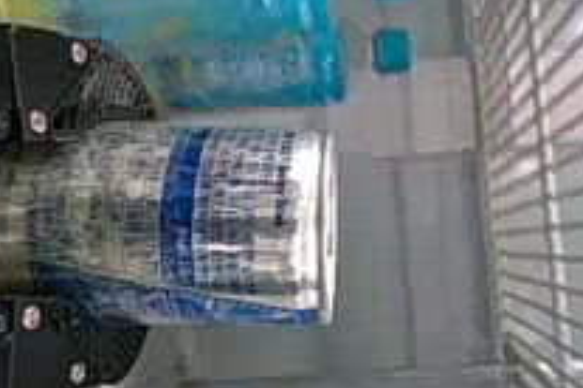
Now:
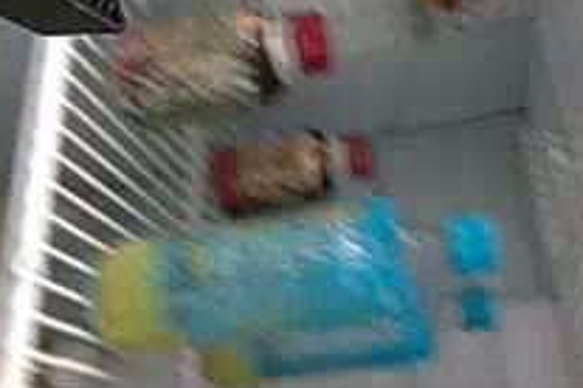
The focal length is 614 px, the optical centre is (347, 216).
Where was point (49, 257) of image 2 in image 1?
out of view
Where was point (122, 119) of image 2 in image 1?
out of view
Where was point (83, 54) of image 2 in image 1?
out of view
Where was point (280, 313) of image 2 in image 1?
[184, 22]
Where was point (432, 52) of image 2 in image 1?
out of view
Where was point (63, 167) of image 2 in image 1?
out of view
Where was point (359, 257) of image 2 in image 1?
out of view
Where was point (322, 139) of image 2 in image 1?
out of view
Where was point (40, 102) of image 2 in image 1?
out of view
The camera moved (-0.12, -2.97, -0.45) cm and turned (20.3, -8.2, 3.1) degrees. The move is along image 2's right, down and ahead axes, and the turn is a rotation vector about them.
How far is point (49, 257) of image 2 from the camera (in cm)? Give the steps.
Same point in image 1: out of view, so can't triangulate
Depth by eye ≈ 29.1 cm
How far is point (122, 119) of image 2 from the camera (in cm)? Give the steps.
Same point in image 1: out of view, so can't triangulate
Depth by eye ≈ 37.3 cm
